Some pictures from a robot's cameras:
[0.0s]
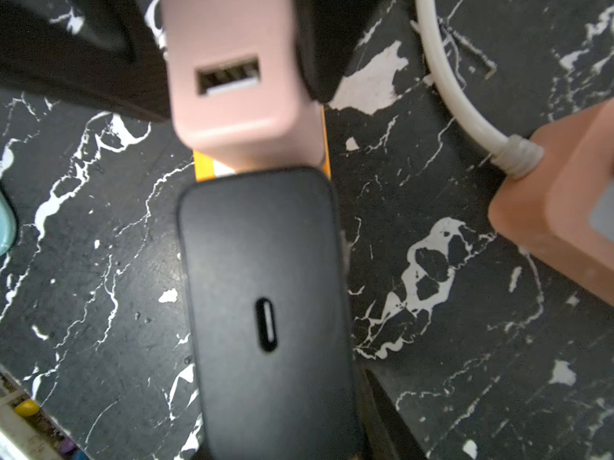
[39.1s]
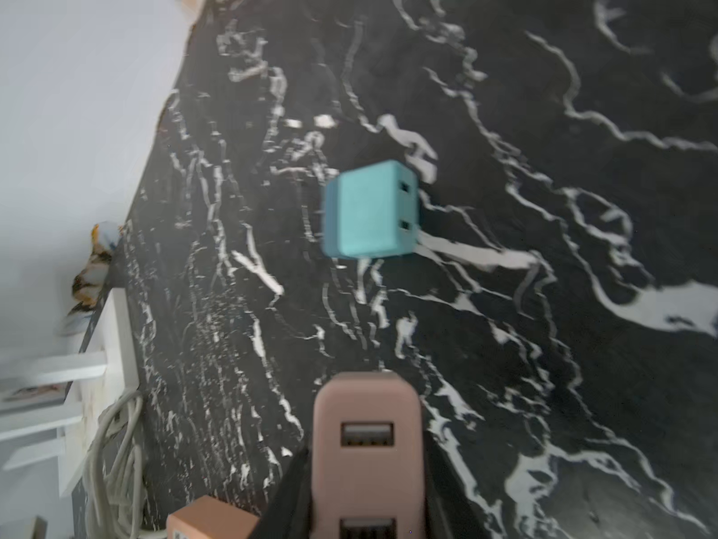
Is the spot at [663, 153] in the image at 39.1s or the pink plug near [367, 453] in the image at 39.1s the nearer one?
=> The pink plug near [367, 453] in the image at 39.1s
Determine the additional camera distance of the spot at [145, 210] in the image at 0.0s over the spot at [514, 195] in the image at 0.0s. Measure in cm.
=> 2.6 cm
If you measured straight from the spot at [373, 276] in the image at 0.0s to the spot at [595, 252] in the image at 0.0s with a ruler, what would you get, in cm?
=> 7.5 cm
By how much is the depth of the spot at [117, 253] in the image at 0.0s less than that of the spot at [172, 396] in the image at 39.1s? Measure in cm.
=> 21.3 cm
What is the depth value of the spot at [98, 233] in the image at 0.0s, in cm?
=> 13.4 cm
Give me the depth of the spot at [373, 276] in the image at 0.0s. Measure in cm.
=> 12.3 cm
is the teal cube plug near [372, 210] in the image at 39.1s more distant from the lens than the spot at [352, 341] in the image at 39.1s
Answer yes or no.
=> No
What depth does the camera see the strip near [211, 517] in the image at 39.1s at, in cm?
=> 24.5 cm
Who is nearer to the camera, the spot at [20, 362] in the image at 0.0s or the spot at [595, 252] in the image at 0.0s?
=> The spot at [595, 252] in the image at 0.0s
